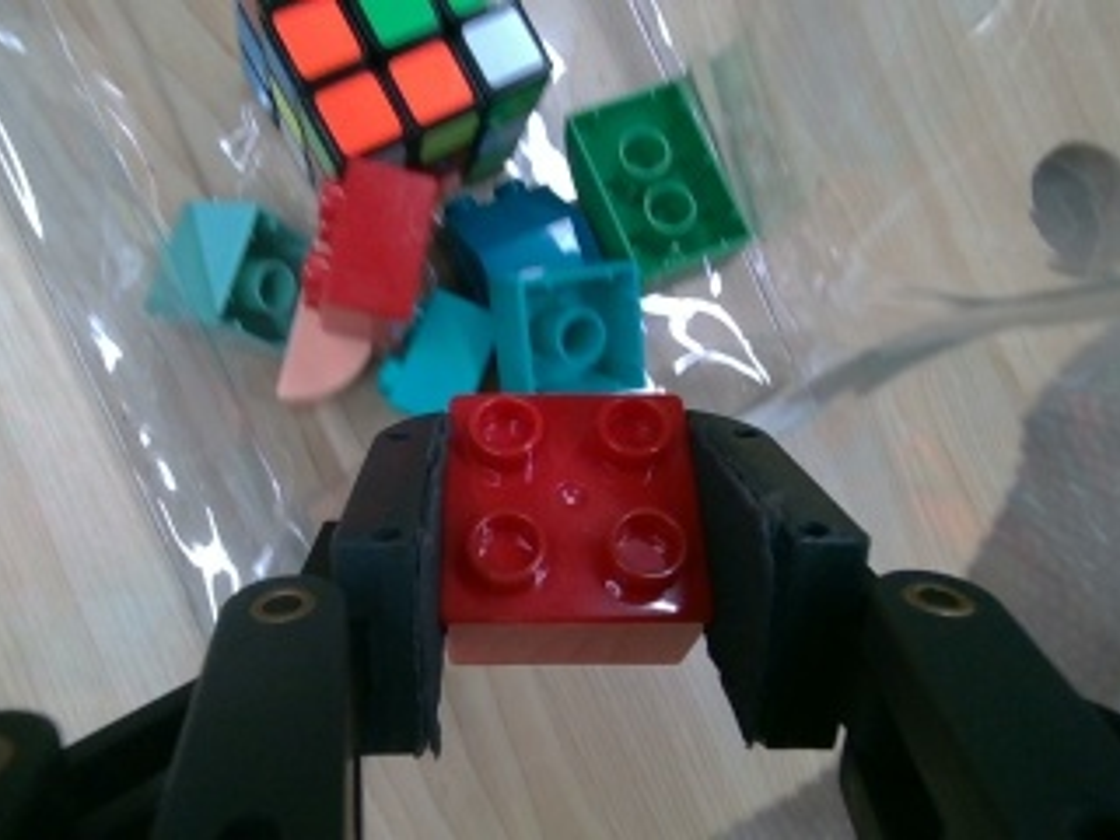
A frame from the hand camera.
Give me the direct distance from the red four-stud brick located at 568,526 to the puzzle cube located at 386,71.
Options: 13.8 inches | 8.1 inches | 4.8 inches | 2.8 inches
-> 4.8 inches
Planning a pinch grasp on the green brick located at 663,180: how wide is it?
Options: 1.4 inches | 0.9 inches | 0.5 inches
-> 1.4 inches
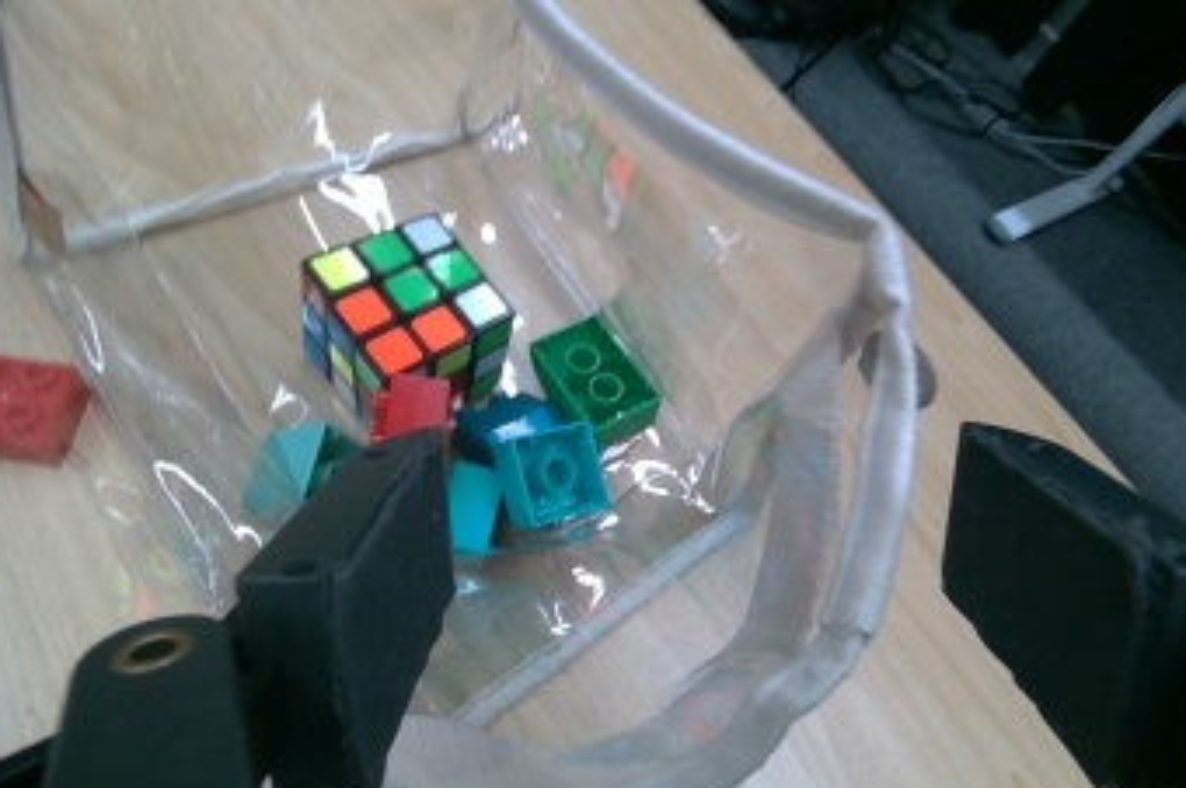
Give me the direct distance from the green brick located at 594,378 to the red brick located at 8,406.
Options: 16.4 inches | 7.7 inches
-> 7.7 inches
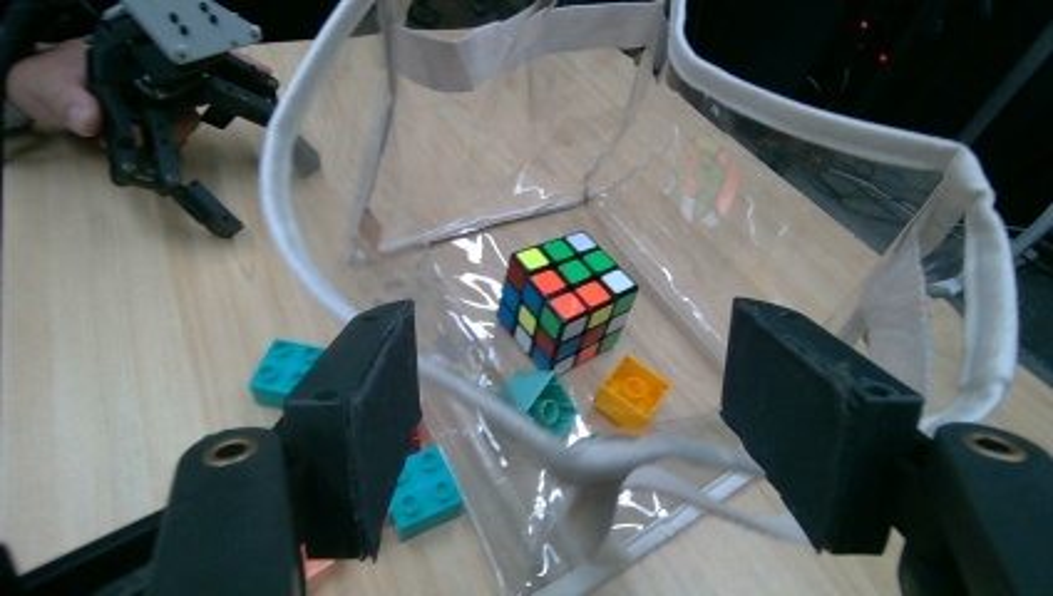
Give me the direct distance from the teal brick located at 542,401 to the orange brick located at 632,393.
Options: 7.4 inches | 1.1 inches | 4.0 inches | 2.1 inches
-> 2.1 inches
